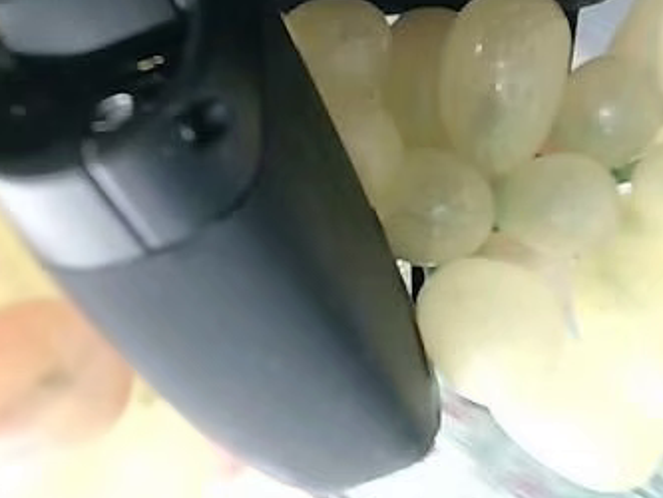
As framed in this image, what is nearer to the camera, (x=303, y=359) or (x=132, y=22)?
(x=132, y=22)

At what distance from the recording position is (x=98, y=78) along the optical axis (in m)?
0.056

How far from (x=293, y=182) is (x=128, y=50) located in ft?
0.070

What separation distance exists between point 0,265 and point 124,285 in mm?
34

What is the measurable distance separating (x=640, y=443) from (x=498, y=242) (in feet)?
0.123

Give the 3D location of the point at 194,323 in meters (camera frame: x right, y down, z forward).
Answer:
(-0.016, 0.008, 0.071)

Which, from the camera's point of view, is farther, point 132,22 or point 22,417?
point 22,417

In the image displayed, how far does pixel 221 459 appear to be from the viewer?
0.321 ft

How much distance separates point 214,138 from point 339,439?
1.94 inches

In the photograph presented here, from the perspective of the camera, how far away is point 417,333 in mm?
92

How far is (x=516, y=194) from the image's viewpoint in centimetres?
9.9

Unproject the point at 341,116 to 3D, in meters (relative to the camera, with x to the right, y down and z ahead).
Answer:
(0.002, -0.021, 0.092)

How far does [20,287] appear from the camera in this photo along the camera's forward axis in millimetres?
89

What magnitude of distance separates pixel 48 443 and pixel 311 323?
0.039 metres

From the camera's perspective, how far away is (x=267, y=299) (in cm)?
7.0

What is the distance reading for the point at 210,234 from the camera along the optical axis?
0.201 feet

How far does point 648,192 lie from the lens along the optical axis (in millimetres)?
95

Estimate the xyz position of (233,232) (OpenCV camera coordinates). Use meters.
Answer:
(-0.010, -0.002, 0.062)

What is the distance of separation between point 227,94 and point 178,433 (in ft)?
0.187

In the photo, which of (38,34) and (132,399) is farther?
(132,399)

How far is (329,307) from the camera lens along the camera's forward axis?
74mm
